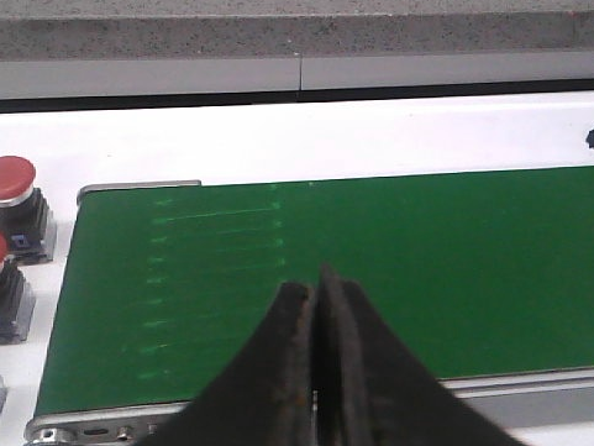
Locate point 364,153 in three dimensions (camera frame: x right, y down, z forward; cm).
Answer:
(6.0, -6.1, 53.4)

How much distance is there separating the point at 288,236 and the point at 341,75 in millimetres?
241

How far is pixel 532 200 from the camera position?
407mm

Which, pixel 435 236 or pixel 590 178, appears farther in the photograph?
pixel 590 178

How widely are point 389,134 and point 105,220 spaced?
0.275m

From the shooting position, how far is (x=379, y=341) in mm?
89

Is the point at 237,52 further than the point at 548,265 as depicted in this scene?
Yes

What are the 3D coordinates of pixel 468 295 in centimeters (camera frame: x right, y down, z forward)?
(10.0, 4.2, 35.7)

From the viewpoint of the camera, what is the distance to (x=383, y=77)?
1.881ft

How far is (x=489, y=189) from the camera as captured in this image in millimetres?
412

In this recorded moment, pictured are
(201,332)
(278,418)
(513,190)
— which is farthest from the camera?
(513,190)

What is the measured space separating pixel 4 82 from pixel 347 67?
305 mm

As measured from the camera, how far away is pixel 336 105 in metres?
0.578

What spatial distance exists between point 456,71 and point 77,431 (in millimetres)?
445

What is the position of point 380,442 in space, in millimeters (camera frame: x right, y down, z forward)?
(8, 22, 63)

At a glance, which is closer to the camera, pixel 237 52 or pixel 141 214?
pixel 141 214

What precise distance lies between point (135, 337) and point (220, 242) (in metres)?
0.076

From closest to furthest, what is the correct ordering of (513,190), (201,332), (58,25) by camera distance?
(201,332) → (513,190) → (58,25)

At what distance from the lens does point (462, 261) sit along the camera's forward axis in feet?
1.224

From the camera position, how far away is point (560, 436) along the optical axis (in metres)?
0.376

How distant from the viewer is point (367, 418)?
0.069 m

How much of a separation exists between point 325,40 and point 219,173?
0.149 metres

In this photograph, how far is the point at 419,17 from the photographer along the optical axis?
513 millimetres
